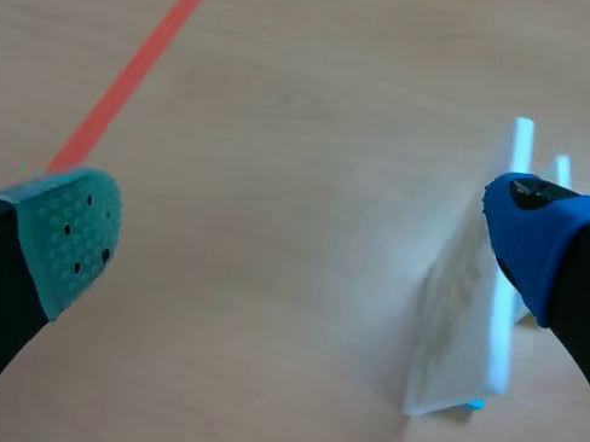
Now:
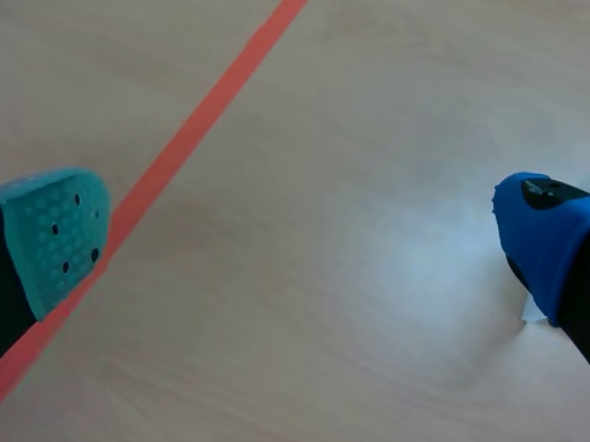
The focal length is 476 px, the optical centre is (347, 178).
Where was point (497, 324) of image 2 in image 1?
[377, 420]
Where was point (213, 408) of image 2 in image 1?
out of view
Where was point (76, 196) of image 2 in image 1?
on the gripper
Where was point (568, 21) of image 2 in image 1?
[440, 54]
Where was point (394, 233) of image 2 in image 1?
[252, 324]
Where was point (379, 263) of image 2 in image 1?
[233, 365]
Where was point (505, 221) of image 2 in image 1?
on the gripper
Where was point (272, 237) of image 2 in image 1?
[105, 350]
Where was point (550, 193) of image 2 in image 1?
on the gripper
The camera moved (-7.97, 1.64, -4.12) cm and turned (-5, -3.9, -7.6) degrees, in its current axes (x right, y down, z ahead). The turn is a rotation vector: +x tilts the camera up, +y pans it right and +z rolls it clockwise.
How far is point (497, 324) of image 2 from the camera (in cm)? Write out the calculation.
Same point in image 1: (377, 420)
Lens distortion: small
With the camera's turn undone = (377, 420) rotated by (5, 3.9, 7.6) degrees = (379, 375)
Parallax in x = 379 - 497 = -118 px
Pixels from centre = 379 - 347 = 32 px
Depth = (focal length × move right - pixels from centre × move ahead) / parallax = (476 × (-7.97) - 32 × (-4.12)) / (-118) = (-3793.72 - (-131.84)) / (-118) = -3661.88 / (-118) = 31.0 cm
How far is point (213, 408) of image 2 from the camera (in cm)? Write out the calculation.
Same point in image 1: out of view, so can't triangulate
Estimated depth ≈ 27.9 cm
